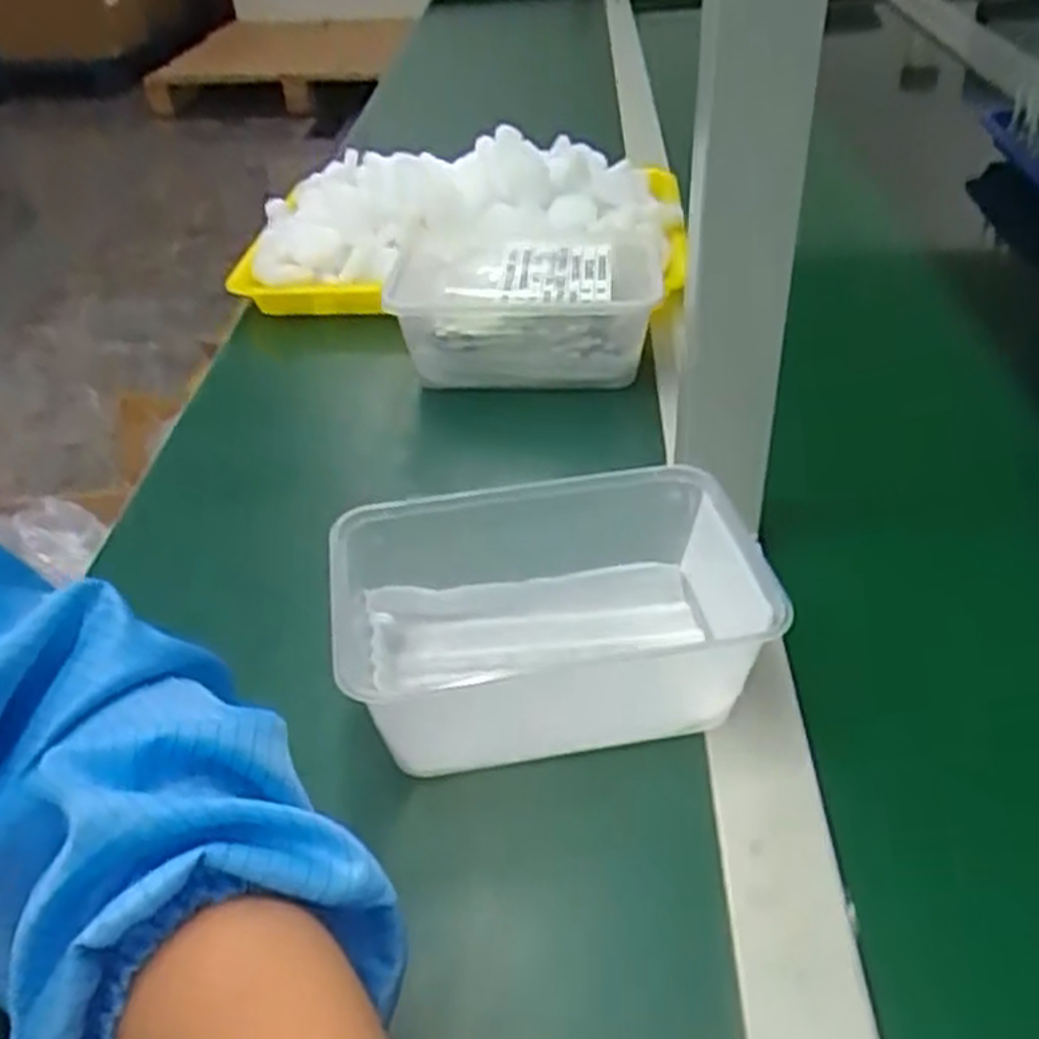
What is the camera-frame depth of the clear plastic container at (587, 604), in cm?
42.0
